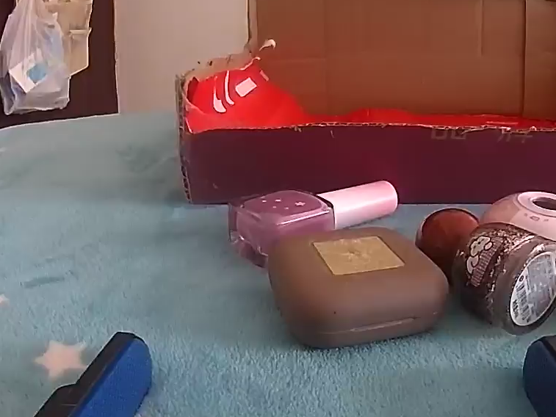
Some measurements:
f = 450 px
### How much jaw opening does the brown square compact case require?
1.9 inches

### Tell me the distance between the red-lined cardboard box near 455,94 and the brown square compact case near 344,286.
15.2 inches

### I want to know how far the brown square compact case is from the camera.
4.8 inches

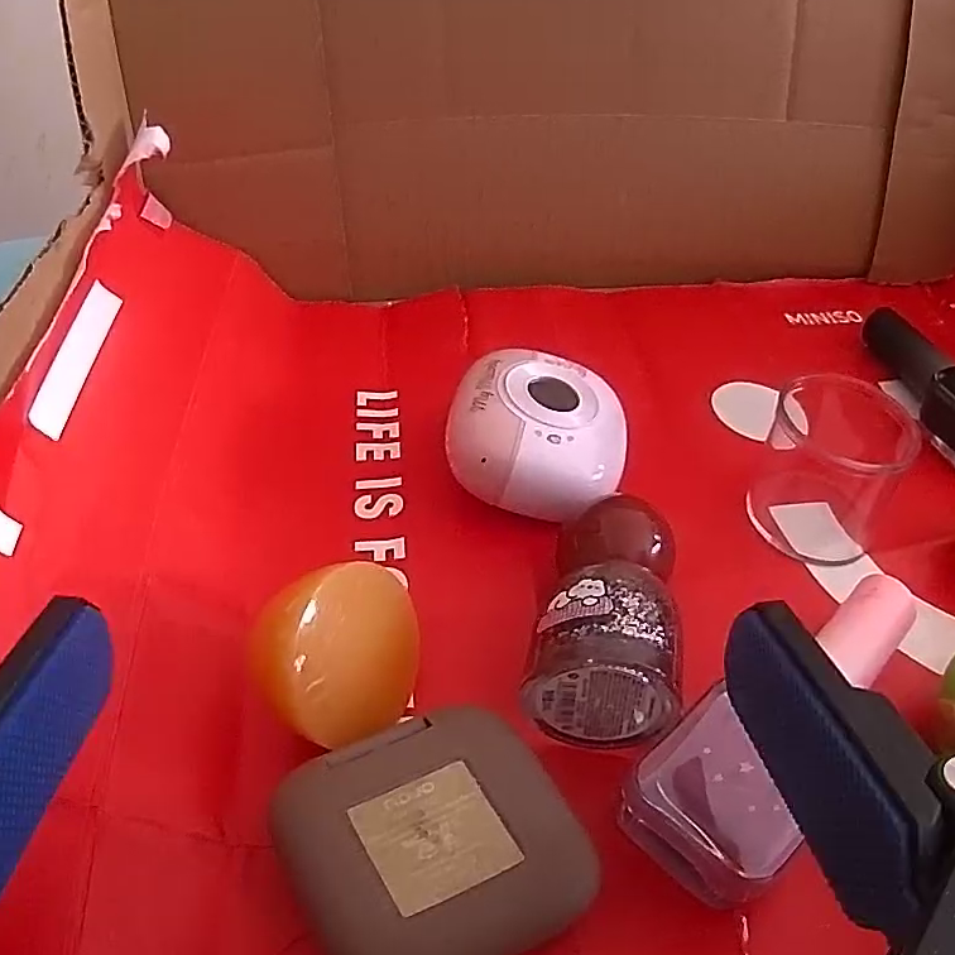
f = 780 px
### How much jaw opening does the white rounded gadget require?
1.8 inches

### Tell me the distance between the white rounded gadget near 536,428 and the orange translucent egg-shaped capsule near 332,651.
3.0 inches

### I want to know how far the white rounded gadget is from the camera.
7.2 inches

